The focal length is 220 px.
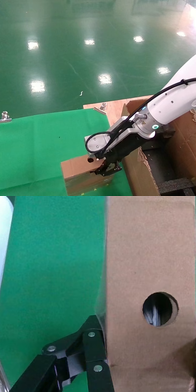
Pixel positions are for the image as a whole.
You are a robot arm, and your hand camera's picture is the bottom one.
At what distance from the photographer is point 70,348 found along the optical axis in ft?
0.380

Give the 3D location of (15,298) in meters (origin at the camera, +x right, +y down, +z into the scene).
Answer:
(-0.130, 0.007, 0.376)

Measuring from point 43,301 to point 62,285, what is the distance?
39 millimetres

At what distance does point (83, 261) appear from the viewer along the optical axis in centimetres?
36.3

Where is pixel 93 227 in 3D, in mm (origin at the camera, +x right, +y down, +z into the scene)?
(-5, -109, 366)

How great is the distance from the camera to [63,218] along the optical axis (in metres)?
0.376

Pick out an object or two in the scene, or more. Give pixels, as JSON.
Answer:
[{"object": "box", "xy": [151, 255]}]

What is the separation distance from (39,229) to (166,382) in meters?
0.338

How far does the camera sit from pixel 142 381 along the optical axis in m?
0.112

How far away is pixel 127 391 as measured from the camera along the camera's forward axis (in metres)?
0.113

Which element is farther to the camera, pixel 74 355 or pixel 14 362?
pixel 14 362

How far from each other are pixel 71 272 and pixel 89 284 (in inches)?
1.36

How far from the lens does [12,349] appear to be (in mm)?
369

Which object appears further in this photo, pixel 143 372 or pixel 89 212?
pixel 89 212

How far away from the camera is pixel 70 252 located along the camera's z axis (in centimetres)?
36.8

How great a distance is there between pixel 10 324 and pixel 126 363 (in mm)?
302

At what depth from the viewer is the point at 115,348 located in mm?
114

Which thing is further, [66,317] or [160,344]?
[66,317]
